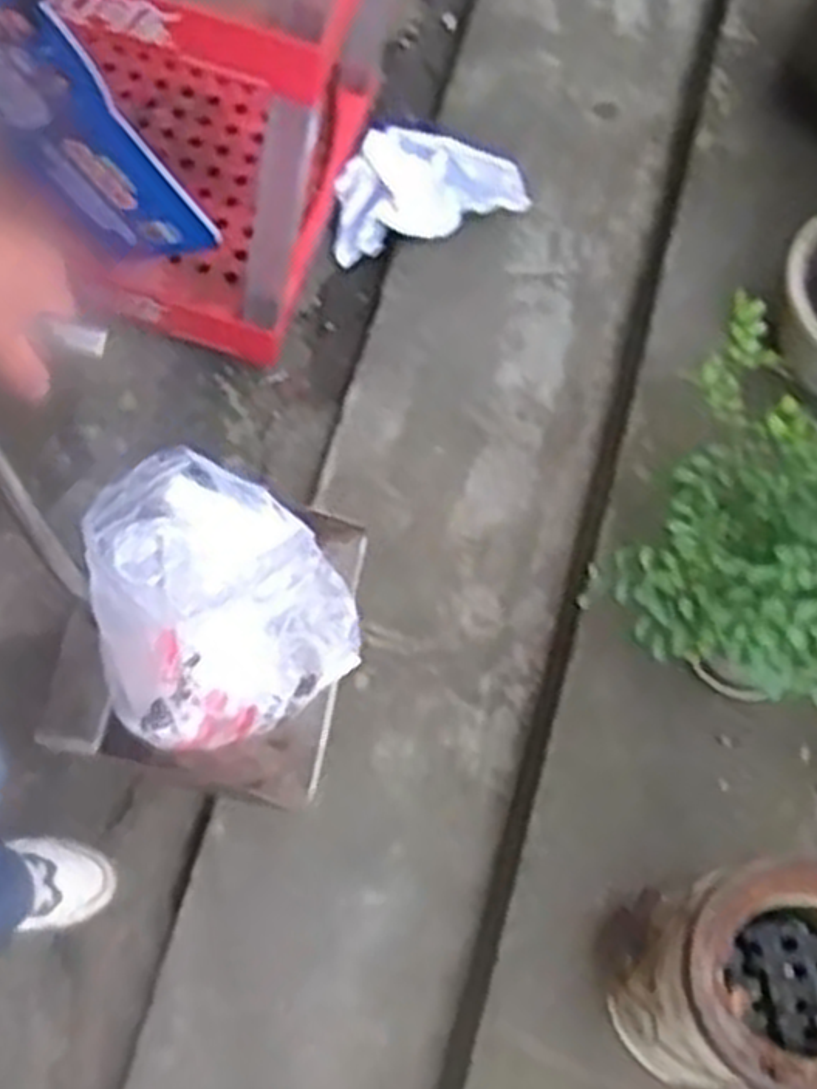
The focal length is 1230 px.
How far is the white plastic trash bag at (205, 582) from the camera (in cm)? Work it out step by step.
Edges: (181, 445), (181, 754)
Physical size ≈ 26.4 cm
Size in the image = 754 - 445 = 309 px
Depth = focal length · physical size / size in the image = 1230 · 26.4 / 309 = 105.1 cm
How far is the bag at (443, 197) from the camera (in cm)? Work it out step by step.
Edges: (332, 243), (525, 184)
Physical size ≈ 23.6 cm
Size in the image = √((525 - 332)² + (243 - 184)²) = 202 px
Depth = focal length · physical size / size in the image = 1230 · 23.6 / 202 = 143.7 cm
